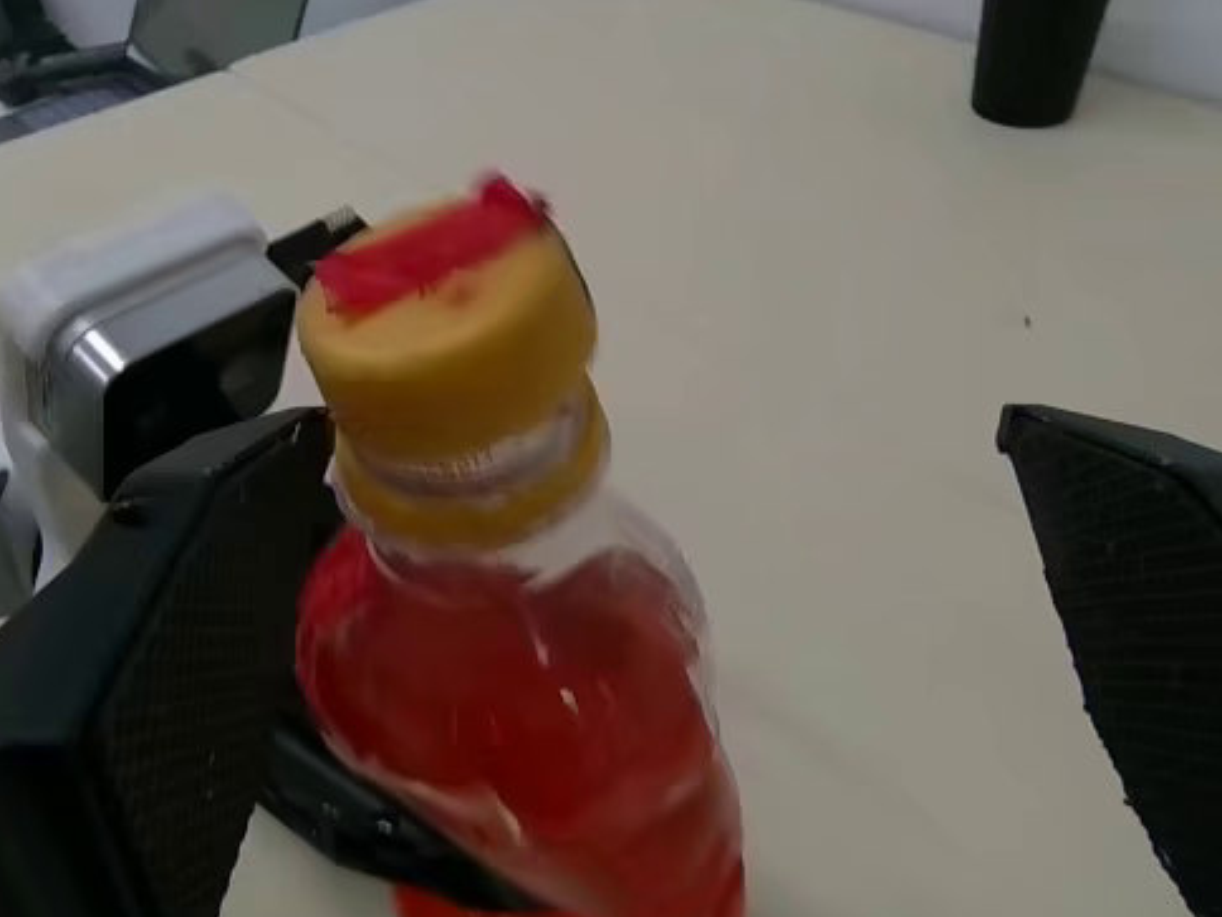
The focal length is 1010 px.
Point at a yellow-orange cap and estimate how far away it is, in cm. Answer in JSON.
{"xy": [468, 359], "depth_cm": 9.4}
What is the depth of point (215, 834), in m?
0.072
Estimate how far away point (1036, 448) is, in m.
0.100
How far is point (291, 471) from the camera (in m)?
0.090
